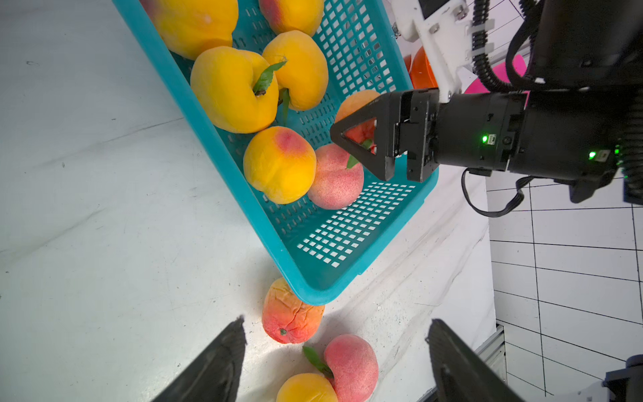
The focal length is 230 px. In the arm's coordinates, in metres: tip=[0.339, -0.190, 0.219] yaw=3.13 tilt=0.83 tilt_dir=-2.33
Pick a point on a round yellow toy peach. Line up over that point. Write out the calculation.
Round yellow toy peach: pixel (280, 162)
Where the gripper would land: (224, 264)
Error right in the image ≈ 0.031 m
Error up in the image ≈ 0.098 m
Image right, in the arm's axes = (cos(yaw), sin(yaw)) = (cos(3.13), sin(3.13)) = (-1.000, 0.012)
Image up, in the arm's axes = (-sin(yaw), cos(yaw)) = (-0.012, -1.000)
Move = error right × image right + error up × image up = 0.031 × (-1.000, 0.012) + 0.098 × (-0.012, -1.000) = (-0.032, -0.098) m
Goal = tip + move = (0.339, -0.190) + (-0.032, -0.098) = (0.307, -0.288) m
Length of the move = √((-0.032)² + (-0.098)²) = 0.103 m
Lined up to begin with (within 0.02 m)? 0.103 ≥ 0.02, so no
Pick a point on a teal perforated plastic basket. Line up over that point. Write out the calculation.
Teal perforated plastic basket: pixel (322, 246)
Where the gripper would land: (224, 264)
Error right in the image ≈ 0.092 m
Error up in the image ≈ 0.019 m
Image right, in the arm's axes = (cos(yaw), sin(yaw)) = (cos(3.13), sin(3.13)) = (-1.000, 0.012)
Image up, in the arm's axes = (-sin(yaw), cos(yaw)) = (-0.012, -1.000)
Move = error right × image right + error up × image up = 0.092 × (-1.000, 0.012) + 0.019 × (-0.012, -1.000) = (-0.092, -0.018) m
Goal = tip + move = (0.339, -0.190) + (-0.092, -0.018) = (0.247, -0.208) m
Length of the move = √((-0.092)² + (-0.018)²) = 0.094 m
Lined up to begin with (within 0.02 m)? 0.094 ≥ 0.02, so no
